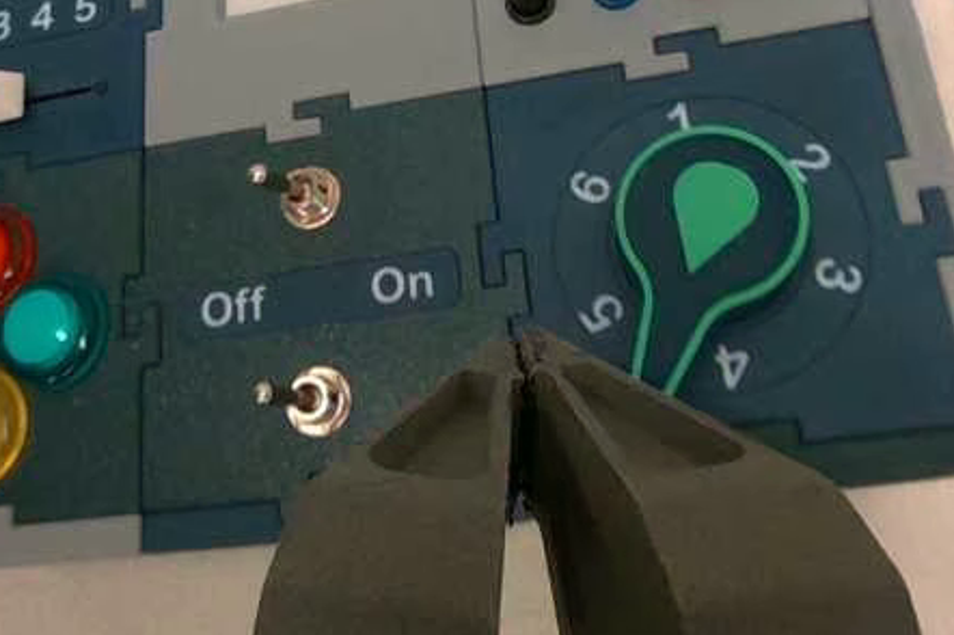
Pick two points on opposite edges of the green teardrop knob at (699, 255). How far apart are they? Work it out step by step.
Actual span ≈ 3.7 cm
Opposite edges: (622, 180), (747, 303)
Span in the image = sqrt((747 - 622)^2 + (303 - 180)^2) = 175 px
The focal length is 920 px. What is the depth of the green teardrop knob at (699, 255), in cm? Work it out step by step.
Depth = focal length * actual span / span in the image = 920 * 3.7 / 175 = 19.5 cm
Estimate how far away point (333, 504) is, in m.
0.068
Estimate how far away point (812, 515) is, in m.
0.067
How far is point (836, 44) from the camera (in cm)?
22.4
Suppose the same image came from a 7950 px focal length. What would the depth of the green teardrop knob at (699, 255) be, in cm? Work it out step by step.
Depth = focal length * actual span / span in the image = 7950 * 3.7 / 175 = 168.1 cm
